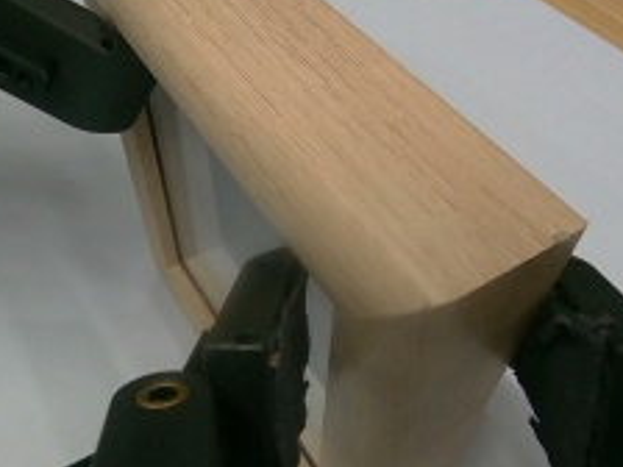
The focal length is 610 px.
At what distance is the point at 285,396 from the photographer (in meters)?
0.076

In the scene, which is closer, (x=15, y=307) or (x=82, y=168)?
(x=15, y=307)

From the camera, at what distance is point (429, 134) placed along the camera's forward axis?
82mm

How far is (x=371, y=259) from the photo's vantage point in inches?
2.68

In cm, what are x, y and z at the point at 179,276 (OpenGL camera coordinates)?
(-4.2, -1.4, -19.6)

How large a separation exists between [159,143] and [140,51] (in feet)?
0.150

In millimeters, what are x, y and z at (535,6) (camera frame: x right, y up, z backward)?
(134, 135, -359)

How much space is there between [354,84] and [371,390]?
0.044 meters

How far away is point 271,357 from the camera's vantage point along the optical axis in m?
0.070

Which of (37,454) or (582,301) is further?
(37,454)

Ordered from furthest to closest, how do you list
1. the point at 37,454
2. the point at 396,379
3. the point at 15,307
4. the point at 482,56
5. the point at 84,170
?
the point at 482,56 → the point at 84,170 → the point at 15,307 → the point at 37,454 → the point at 396,379

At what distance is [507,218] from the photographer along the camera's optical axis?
0.073 m

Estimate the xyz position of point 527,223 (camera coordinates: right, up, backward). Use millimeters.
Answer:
(27, 1, -73)

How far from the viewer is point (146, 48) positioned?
102mm

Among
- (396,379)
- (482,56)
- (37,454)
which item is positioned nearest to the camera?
(396,379)

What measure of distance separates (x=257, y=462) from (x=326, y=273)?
0.024 m

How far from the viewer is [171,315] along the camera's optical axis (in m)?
0.208

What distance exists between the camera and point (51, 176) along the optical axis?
252 mm

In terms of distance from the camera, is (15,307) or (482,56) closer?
(15,307)

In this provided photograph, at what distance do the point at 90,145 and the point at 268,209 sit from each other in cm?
20.6

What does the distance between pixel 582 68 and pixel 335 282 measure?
0.982 feet

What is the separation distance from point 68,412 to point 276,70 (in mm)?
139

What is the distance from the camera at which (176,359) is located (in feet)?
0.644
